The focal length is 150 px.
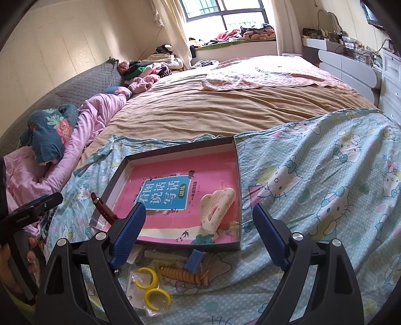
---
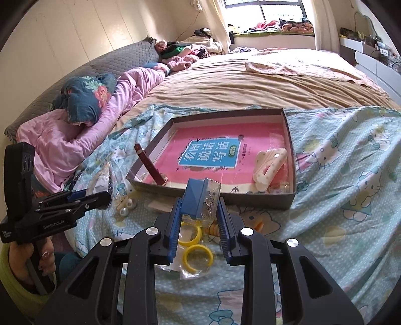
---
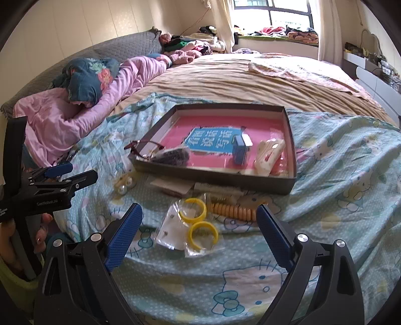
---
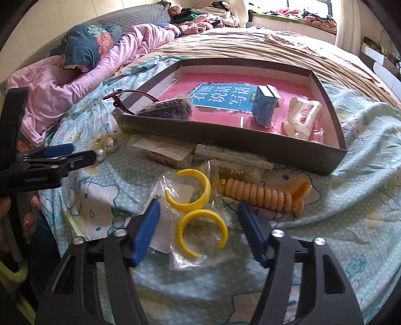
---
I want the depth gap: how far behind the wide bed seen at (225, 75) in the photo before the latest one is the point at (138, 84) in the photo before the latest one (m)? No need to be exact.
Around 0.18 meters.

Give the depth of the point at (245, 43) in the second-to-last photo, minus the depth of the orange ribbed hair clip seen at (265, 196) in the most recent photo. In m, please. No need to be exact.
1.84 meters.

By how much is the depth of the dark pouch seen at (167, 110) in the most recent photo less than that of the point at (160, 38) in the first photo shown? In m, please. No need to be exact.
1.77 meters.

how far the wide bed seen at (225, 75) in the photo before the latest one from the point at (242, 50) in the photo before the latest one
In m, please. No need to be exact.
Around 1.91 meters.

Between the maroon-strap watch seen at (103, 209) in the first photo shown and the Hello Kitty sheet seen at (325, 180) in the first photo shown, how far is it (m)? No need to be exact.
Around 0.41 meters.

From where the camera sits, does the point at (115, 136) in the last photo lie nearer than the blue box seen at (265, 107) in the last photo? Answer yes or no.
No.

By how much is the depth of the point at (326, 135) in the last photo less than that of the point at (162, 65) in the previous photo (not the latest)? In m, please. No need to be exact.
0.94 meters.

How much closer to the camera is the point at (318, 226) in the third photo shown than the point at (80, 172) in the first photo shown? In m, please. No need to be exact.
0.37 meters.

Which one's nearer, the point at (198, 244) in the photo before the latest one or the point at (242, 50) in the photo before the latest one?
The point at (198, 244) in the photo before the latest one.

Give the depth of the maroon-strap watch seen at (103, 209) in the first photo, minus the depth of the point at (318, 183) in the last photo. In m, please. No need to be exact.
0.13 meters.

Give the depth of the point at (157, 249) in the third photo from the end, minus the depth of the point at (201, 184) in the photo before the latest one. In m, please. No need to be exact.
-0.16 meters.

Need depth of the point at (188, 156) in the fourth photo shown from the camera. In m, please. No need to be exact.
Around 0.15 meters.

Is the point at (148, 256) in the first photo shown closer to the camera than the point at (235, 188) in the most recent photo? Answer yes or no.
No.

